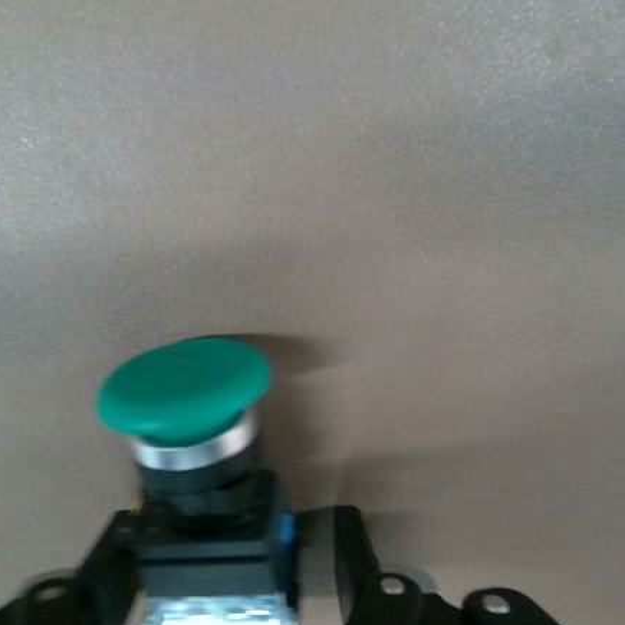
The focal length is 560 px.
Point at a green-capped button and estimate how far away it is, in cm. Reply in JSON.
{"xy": [177, 395], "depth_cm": 11.0}
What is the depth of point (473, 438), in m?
0.139
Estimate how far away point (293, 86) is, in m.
0.120
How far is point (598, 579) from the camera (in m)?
0.148
